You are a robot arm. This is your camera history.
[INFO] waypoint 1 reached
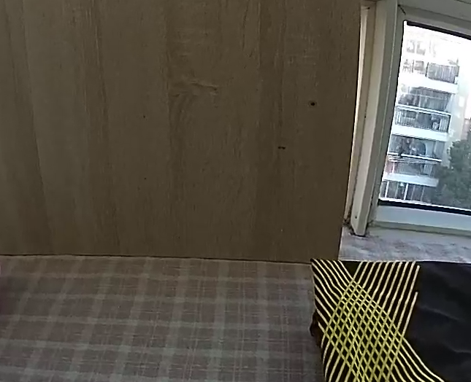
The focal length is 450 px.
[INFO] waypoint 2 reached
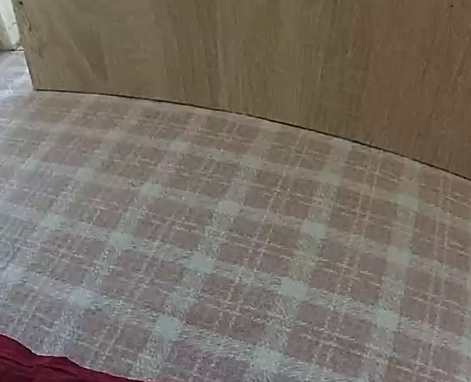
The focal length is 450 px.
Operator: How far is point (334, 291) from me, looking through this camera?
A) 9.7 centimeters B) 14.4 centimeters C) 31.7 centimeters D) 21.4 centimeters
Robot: D
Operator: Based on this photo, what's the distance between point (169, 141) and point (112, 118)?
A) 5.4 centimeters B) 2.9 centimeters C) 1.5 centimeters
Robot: A
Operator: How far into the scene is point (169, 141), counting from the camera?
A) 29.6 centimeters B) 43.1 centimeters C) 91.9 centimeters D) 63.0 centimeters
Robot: A
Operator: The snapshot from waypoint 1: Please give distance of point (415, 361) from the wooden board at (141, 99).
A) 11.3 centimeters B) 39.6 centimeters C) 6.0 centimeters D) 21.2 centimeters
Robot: B
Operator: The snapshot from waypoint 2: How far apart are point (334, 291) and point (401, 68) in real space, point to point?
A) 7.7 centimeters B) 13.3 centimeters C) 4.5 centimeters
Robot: B
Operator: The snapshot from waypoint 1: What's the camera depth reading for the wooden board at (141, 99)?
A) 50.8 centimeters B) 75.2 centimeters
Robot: A
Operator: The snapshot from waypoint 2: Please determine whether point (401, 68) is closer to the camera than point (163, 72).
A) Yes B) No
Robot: A
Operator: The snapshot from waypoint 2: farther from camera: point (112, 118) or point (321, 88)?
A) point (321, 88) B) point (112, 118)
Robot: B
